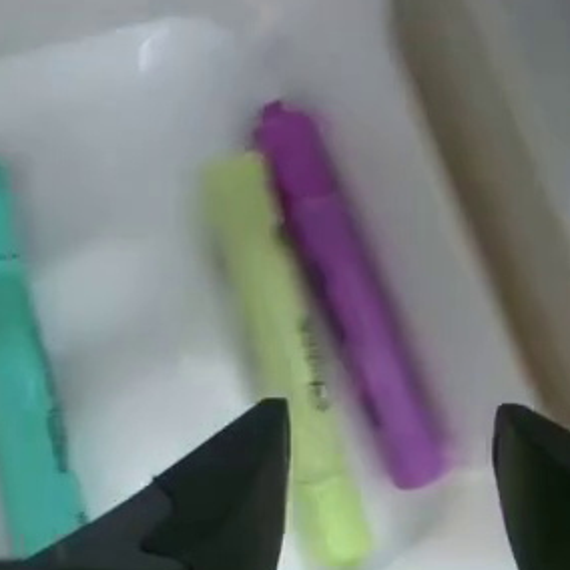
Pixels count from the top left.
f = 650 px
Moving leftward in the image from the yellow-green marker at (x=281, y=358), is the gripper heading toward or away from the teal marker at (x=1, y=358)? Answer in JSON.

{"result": "toward"}

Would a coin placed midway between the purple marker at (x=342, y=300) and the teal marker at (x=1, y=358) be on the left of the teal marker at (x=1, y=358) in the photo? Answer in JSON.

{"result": "no"}

